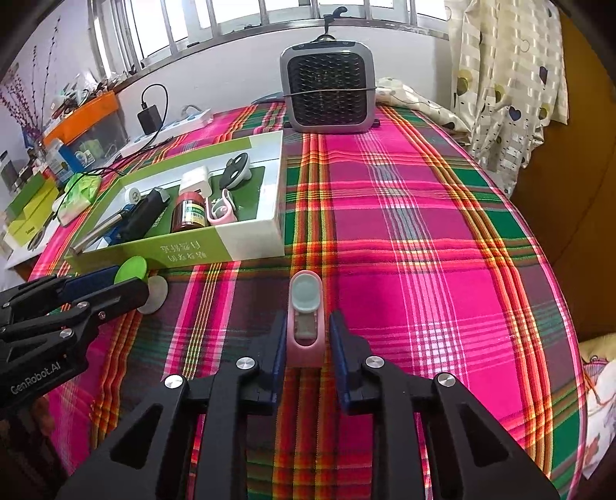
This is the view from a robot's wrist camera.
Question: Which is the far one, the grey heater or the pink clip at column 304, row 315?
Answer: grey heater

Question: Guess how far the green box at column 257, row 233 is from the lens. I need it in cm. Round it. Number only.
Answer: 14

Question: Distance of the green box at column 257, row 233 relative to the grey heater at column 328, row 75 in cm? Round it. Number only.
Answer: 22

